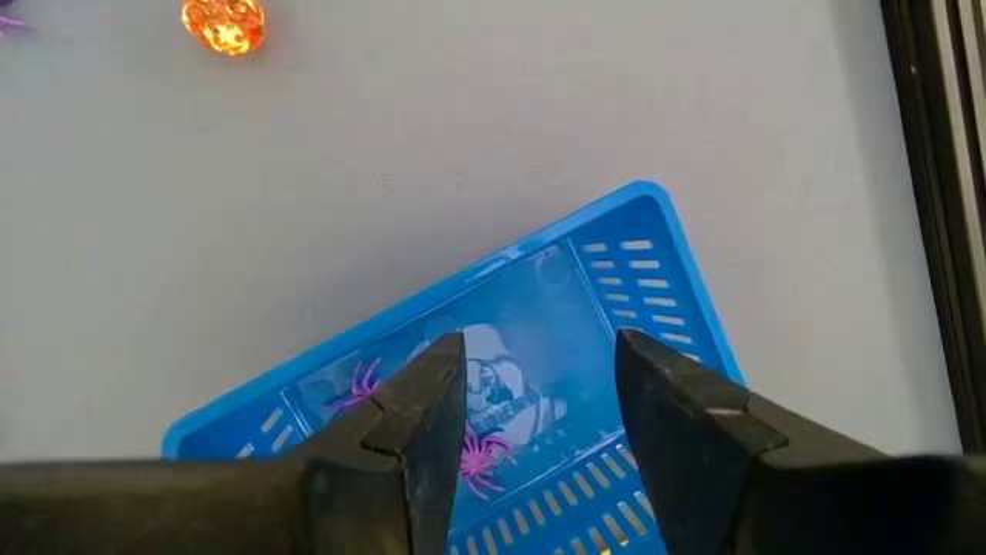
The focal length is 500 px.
For the orange pumpkin to stay on its side of the gripper but get farther away, must it move right or left in the camera's view?
Left
Packing a shelf left to right in the order shown in the photo, does the orange pumpkin go in before or after the purple spider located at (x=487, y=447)?
Before
